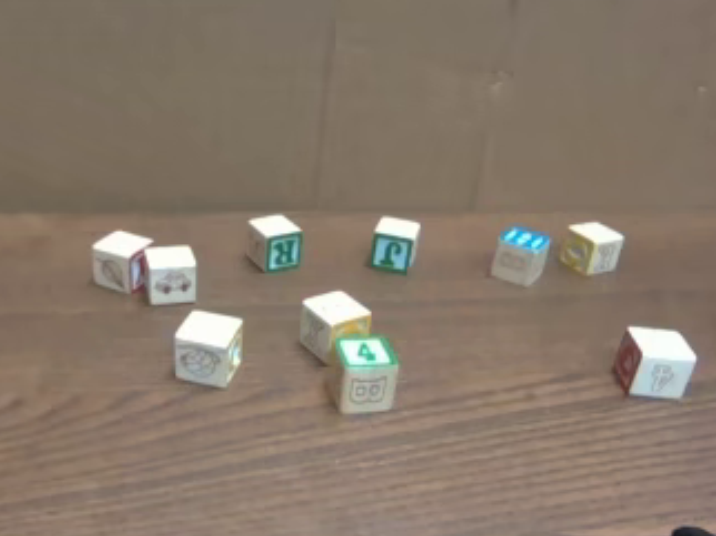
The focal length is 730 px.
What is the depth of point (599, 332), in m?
0.48
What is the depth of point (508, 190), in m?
0.66
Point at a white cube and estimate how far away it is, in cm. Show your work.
Position in the image: (657, 359)
Edges: (651, 397), (659, 331)
Size in pixels = √((659 − 651)² + (397 − 331)²) = 66 px
Real size ≈ 3.9 cm
Depth = focal length × real size / size in pixels = 730 × 3.9 / 66 = 43.1 cm
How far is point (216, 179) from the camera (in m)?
0.62
